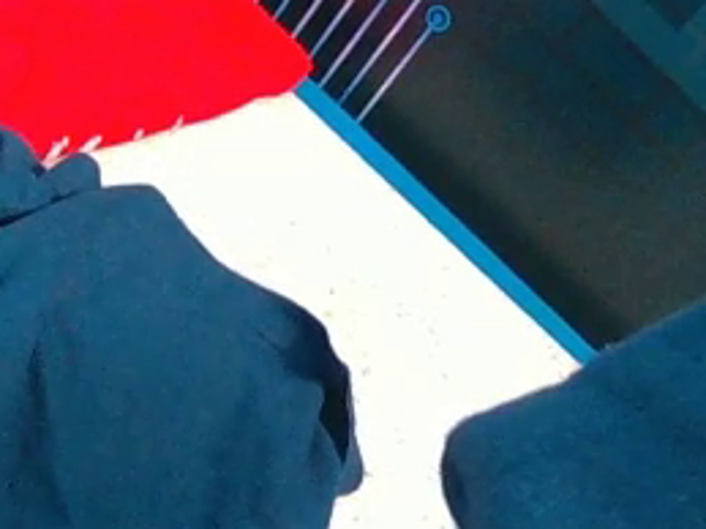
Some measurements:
- Would the surface at (481,252) be farther from the viewpoint than the surface at (241,448)?
A. No
B. Yes
- B
- the camera and the surface at (235,394) less than 700 mm apart?
A. Yes
B. No
- A
- the depth at the surface at (167,244)?
A. 723 mm
B. 516 mm
- B
- What is the distance between the camera and the surface at (58,99)?
A. 1152 mm
B. 530 mm
- B
- How far does the camera sit from the surface at (415,511)?
A. 504 mm
B. 1058 mm
- A
- What's the distance from my viewpoint to the surface at (17,17)?
A. 547 mm
B. 250 mm
C. 169 mm
D. 370 mm
- A
